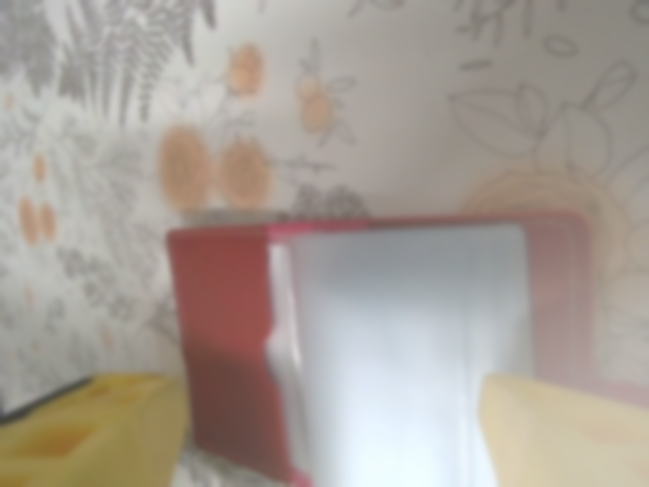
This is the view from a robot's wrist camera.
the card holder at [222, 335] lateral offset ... 4.4 cm to the left
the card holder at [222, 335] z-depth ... 16.2 cm
